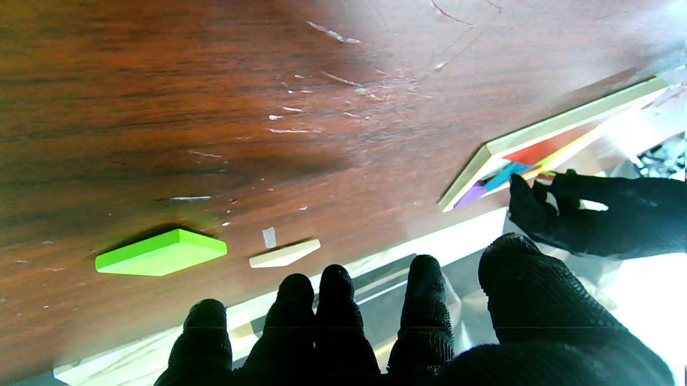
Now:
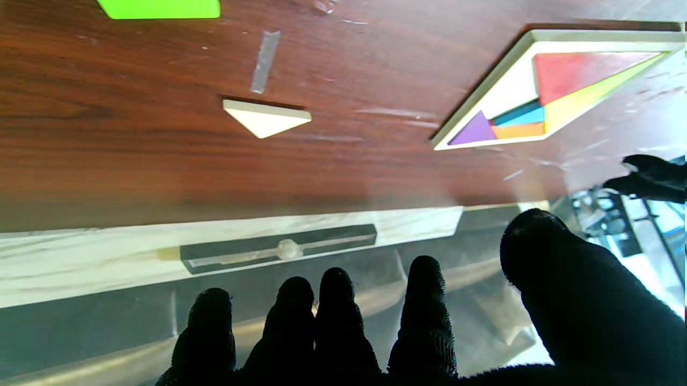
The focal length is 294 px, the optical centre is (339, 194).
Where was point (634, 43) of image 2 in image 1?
[597, 116]
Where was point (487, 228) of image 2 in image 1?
hidden
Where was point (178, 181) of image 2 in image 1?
[236, 289]
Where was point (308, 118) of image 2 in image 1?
[318, 245]
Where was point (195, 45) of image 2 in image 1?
hidden
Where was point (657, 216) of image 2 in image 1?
out of view
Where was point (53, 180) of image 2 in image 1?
[150, 318]
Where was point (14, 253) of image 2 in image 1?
[135, 358]
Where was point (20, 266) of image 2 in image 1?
[141, 368]
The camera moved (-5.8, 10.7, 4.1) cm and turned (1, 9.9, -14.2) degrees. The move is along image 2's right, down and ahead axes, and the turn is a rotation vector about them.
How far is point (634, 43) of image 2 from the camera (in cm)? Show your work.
In image 1: (597, 116)
Lens distortion: too large to triangulate
Depth by eye: about 22.3 cm
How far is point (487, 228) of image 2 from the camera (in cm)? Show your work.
In image 1: hidden, so can't triangulate
Depth by eye: about 84.7 cm
